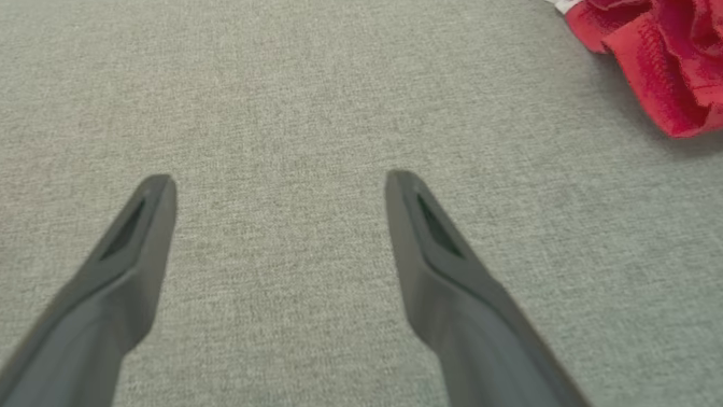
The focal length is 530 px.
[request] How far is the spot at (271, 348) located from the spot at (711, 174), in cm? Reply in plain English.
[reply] Approximately 16.0 cm.
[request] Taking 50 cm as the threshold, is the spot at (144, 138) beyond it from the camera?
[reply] No.
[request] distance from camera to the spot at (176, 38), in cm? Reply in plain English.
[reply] About 25.6 cm.
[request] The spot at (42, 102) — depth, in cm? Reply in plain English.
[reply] About 22.3 cm from the camera.
